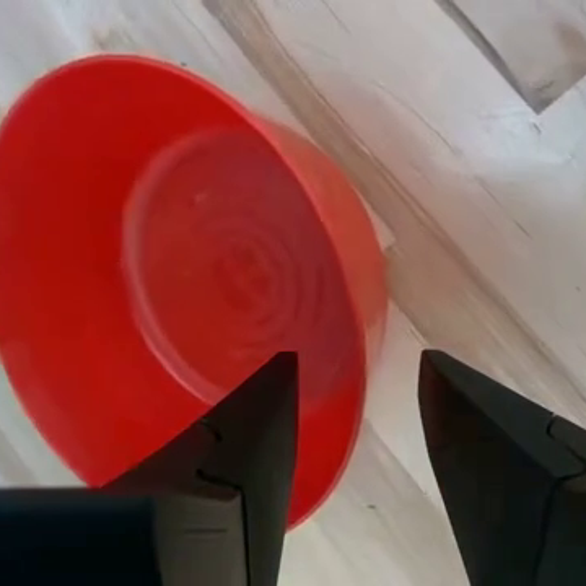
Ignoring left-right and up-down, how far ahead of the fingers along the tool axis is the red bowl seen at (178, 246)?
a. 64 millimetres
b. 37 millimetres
a

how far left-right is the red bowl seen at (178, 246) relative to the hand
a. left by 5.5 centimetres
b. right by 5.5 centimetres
a

